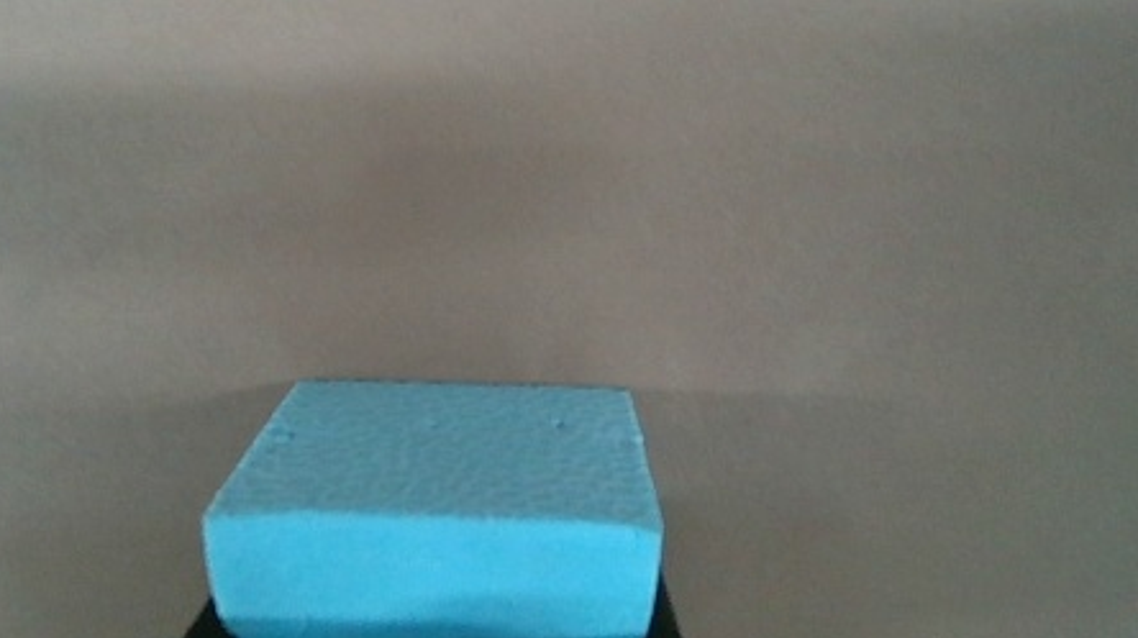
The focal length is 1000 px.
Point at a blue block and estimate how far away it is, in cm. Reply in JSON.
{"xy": [437, 552], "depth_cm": 11.8}
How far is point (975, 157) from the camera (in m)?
0.16
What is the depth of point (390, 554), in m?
0.12
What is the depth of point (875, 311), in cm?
17.1
